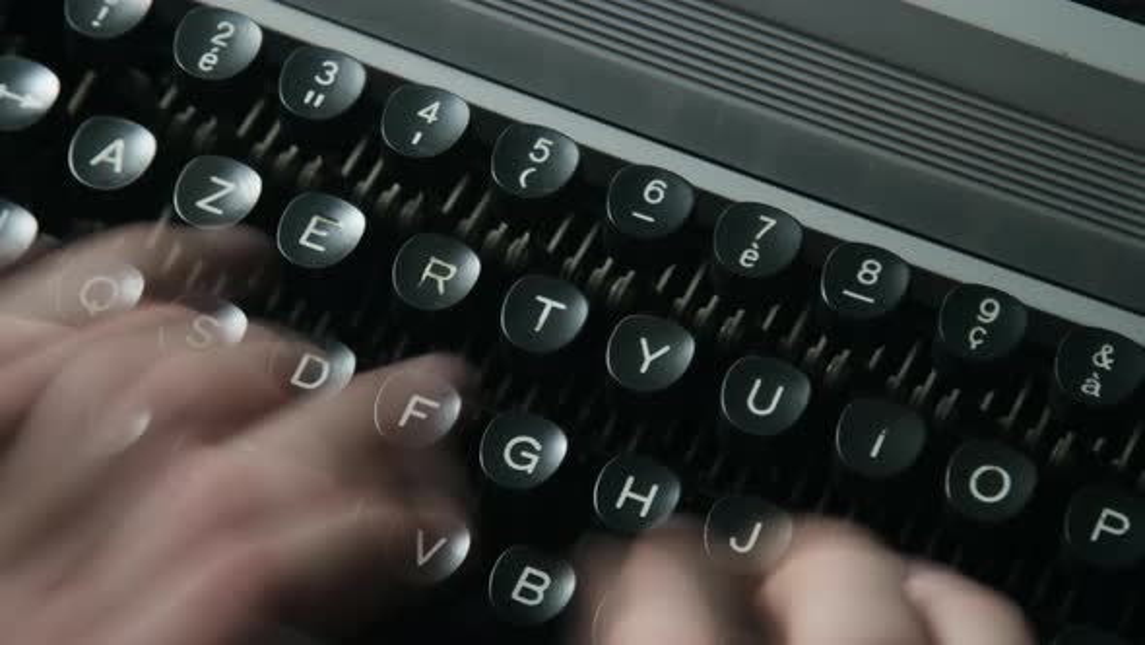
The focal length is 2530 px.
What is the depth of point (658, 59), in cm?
43.4
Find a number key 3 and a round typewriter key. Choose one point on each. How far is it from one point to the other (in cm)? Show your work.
Number key 3: pixel (321, 84), depth: about 43.1 cm
Round typewriter key: pixel (990, 482), depth: about 39.6 cm
Gap across the image: about 12.6 cm
Depth gap = 43.1 - 39.6 = 3.5 cm
Total distance = sqrt(gap across the image^2 + depth gap^2) = sqrt(12.6^2 + 3.5^2) = 13.1 cm
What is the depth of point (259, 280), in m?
0.427
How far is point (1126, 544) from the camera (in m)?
0.392
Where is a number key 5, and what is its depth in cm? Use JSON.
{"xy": [534, 162], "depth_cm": 42.4}
